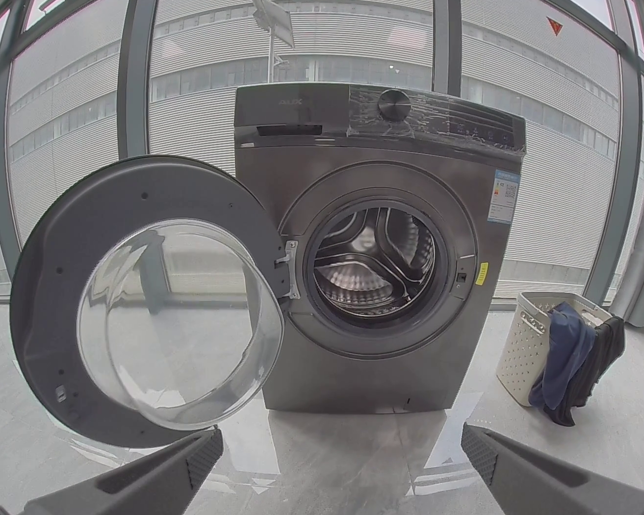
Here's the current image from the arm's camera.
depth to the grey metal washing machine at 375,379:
62.7 centimeters
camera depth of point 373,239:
80.1 centimeters
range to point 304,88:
43.7 centimeters
